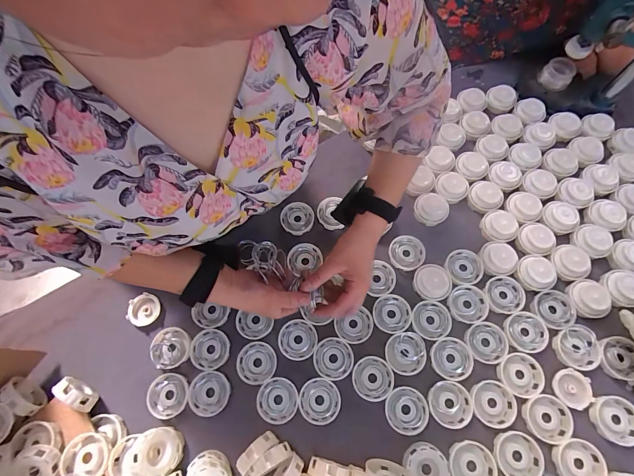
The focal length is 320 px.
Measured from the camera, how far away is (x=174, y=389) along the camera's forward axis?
47.4 cm

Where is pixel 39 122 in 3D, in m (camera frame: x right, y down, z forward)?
(-0.169, -0.070, 0.193)

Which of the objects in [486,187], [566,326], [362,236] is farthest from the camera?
[486,187]

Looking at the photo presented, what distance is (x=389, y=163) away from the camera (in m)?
0.40

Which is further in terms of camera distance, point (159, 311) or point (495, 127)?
point (495, 127)

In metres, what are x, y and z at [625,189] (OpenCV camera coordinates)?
(0.549, -0.086, 0.564)

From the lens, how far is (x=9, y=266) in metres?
0.31

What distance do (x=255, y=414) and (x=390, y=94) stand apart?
49.0cm

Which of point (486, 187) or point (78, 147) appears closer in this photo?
point (78, 147)

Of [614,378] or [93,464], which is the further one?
[614,378]

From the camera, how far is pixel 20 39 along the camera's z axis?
0.17m

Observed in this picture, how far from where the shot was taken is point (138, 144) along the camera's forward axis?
23.1 centimetres

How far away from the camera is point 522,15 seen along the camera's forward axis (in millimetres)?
634

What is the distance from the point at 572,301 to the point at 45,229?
27.36 inches

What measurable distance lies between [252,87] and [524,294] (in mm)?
512

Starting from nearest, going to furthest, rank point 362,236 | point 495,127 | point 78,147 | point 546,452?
point 78,147 < point 362,236 < point 546,452 < point 495,127

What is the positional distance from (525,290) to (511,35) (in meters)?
0.54

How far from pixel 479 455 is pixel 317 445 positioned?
22.8cm

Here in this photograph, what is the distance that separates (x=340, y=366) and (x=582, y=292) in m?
0.40

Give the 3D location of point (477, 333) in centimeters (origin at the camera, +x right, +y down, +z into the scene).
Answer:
(25.3, 15.0, 50.1)

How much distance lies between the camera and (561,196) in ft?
1.86

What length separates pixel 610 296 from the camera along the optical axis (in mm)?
494

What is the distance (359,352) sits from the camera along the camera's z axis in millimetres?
494
